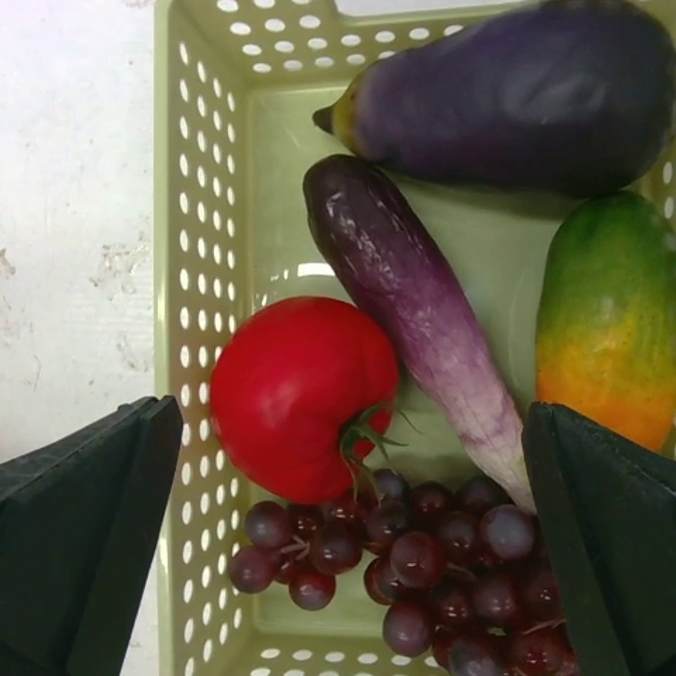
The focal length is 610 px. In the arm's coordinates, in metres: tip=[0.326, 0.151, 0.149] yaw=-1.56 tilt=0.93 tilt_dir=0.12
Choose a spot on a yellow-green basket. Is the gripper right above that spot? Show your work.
Yellow-green basket: at (259, 59)
Spot straight below the gripper: (385, 395)
Error right in the image: about -0.059 m
Error up in the image: about 0.148 m
Image right, in the arm's axes = (cos(yaw), sin(yaw)) = (cos(-1.56), sin(-1.56)) = (0.011, -1.000)
Image up, in the arm's axes = (-sin(yaw), cos(yaw)) = (1.000, 0.011)
Move = error right * image right + error up * image up = -0.059 * (0.011, -1.000) + 0.148 * (1.000, 0.011) = (0.147, 0.061) m
Target = tip + move = (0.326, 0.151) + (0.147, 0.061) = (0.473, 0.212) m
Length of the move = sqrt(0.147^2 + 0.061^2) = 0.159 m
Lined up (within 0.02 m)? 0.159 >= 0.02, so no
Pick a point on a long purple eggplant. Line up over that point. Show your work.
Long purple eggplant: at (376, 245)
Spot straight below the gripper: (385, 395)
Error right in the image: about -0.005 m
Error up in the image: about 0.060 m
Image right, in the arm's axes = (cos(yaw), sin(yaw)) = (cos(-1.56), sin(-1.56)) = (0.011, -1.000)
Image up, in the arm's axes = (-sin(yaw), cos(yaw)) = (1.000, 0.011)
Move = error right * image right + error up * image up = -0.005 * (0.011, -1.000) + 0.060 * (1.000, 0.011) = (0.060, 0.006) m
Target = tip + move = (0.326, 0.151) + (0.060, 0.006) = (0.386, 0.157) m
Length of the move = sqrt(0.060^2 + 0.006^2) = 0.060 m
Already lined up (within 0.02 m)? 0.060 >= 0.02, so no
